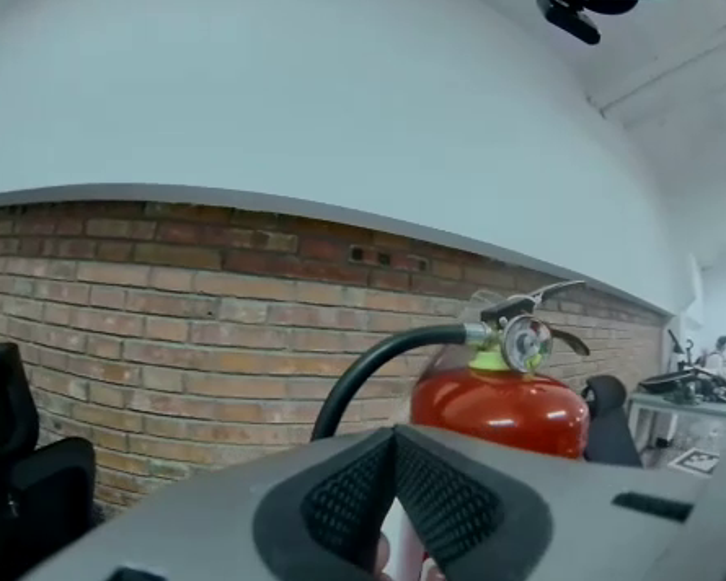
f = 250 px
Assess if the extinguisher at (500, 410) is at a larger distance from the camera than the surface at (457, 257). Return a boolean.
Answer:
False
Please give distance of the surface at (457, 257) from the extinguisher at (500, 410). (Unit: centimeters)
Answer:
68.4 cm.
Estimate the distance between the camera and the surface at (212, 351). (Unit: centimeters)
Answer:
52.4 cm.
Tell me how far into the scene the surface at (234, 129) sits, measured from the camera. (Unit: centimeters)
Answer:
45.1 cm.
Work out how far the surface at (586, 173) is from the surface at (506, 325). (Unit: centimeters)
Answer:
135.0 cm.
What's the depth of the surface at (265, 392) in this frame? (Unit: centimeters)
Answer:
54.2 cm.
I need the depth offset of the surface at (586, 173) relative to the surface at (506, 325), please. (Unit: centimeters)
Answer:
71.7 cm.
